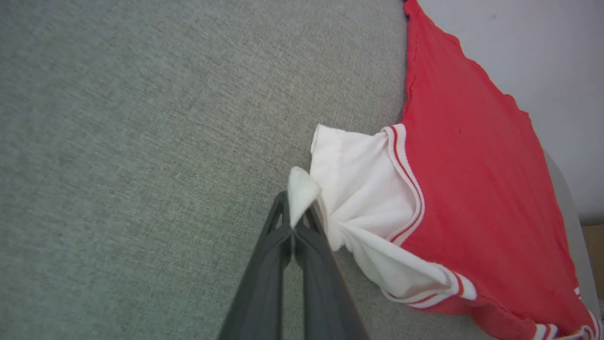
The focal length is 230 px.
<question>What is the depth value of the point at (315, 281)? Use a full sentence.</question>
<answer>The distance between the lens and the point at (315, 281) is 64 mm.</answer>
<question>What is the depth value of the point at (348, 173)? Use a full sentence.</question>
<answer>The distance between the lens and the point at (348, 173) is 133 mm.</answer>
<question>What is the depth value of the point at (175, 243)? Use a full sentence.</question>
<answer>The distance between the lens and the point at (175, 243) is 105 mm.</answer>
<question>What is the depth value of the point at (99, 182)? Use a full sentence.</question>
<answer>The distance between the lens and the point at (99, 182) is 96 mm.</answer>
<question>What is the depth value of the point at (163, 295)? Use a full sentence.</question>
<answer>The distance between the lens and the point at (163, 295) is 101 mm.</answer>
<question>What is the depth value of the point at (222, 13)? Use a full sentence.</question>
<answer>The distance between the lens and the point at (222, 13) is 135 mm.</answer>
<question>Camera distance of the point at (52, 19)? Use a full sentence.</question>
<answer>The point at (52, 19) sits 97 mm from the camera.</answer>
